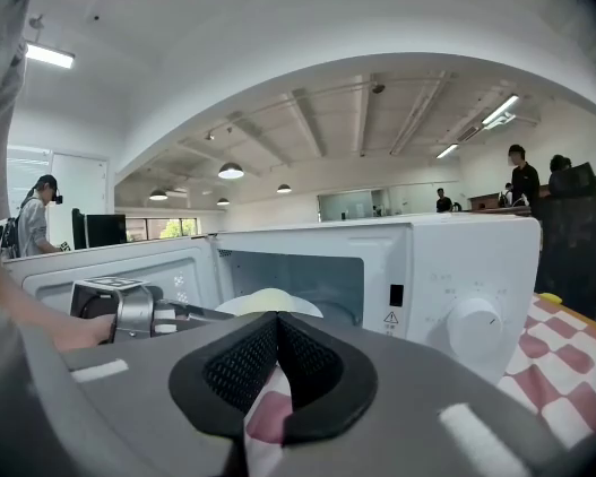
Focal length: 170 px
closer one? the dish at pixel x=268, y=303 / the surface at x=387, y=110 The dish at pixel x=268, y=303.
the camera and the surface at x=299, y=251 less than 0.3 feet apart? No.
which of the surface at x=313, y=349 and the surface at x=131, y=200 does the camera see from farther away The surface at x=131, y=200.
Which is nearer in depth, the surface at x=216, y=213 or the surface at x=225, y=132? The surface at x=225, y=132.
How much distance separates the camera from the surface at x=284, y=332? 0.3 feet.
